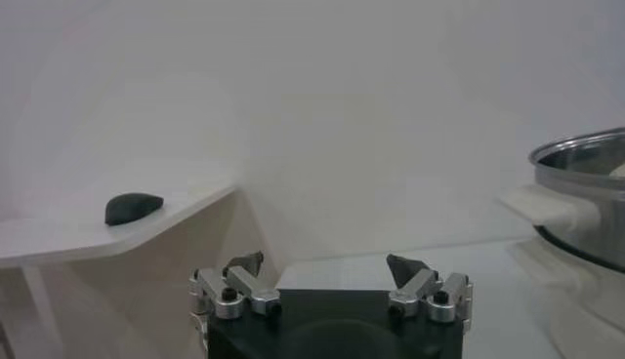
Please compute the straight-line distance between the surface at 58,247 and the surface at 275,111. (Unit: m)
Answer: Straight line: 0.421 metres.
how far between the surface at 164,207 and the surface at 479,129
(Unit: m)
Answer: Around 0.593 metres.
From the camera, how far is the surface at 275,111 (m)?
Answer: Roughly 0.659 metres.
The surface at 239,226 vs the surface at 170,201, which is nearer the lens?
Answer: Closer: the surface at 170,201
